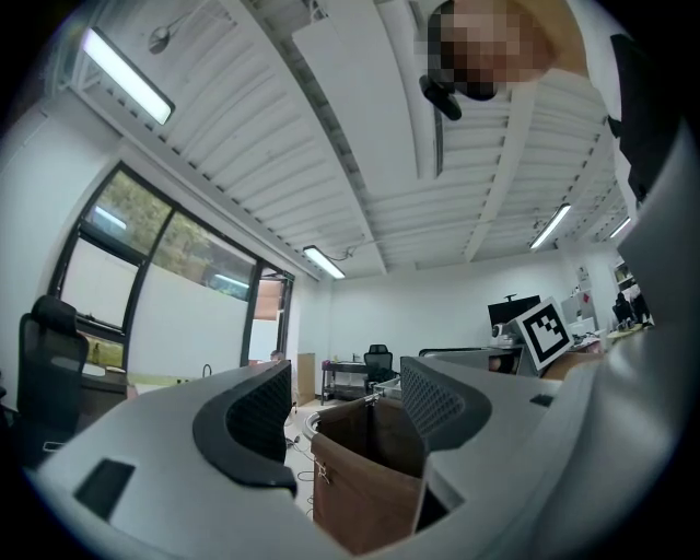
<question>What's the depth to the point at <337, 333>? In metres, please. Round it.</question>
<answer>3.8 metres</answer>
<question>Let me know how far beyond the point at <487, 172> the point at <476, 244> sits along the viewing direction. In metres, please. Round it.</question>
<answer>1.2 metres</answer>
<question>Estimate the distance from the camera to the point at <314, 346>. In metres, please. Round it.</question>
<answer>3.7 metres</answer>
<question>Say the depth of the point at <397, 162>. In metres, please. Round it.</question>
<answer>1.2 metres</answer>
